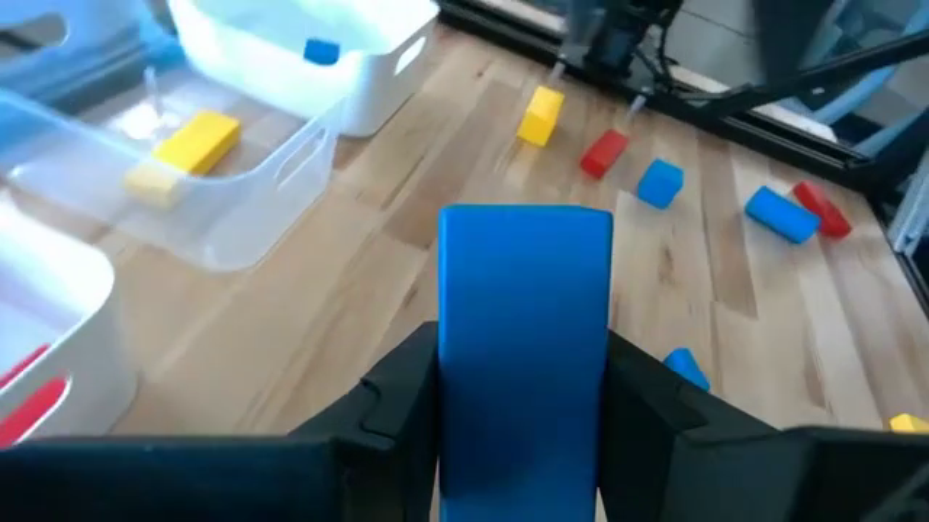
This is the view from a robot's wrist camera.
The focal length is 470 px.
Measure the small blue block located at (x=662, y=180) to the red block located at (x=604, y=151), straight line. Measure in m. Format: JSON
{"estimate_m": 0.063}
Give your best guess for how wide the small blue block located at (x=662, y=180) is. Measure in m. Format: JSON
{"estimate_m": 0.035}
